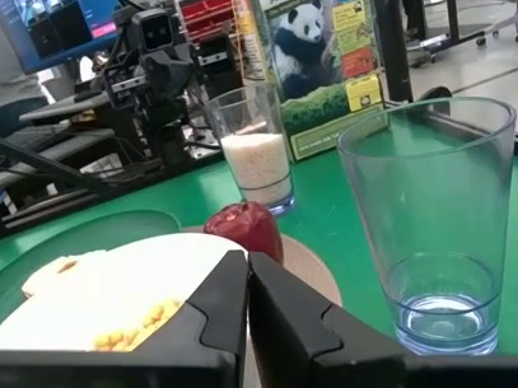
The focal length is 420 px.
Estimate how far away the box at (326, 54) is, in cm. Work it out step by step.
Physical size ≈ 20.0 cm
Endpoints: (242, 67), (375, 47)
Apparent size = √((375 - 242)² + (67 - 47)²) = 134 px
Distance from the camera = focal length · physical size / apparent size = 420 · 20.0 / 134 = 62.7 cm
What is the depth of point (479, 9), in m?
4.632
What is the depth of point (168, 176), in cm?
78.8
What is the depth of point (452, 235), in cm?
21.0
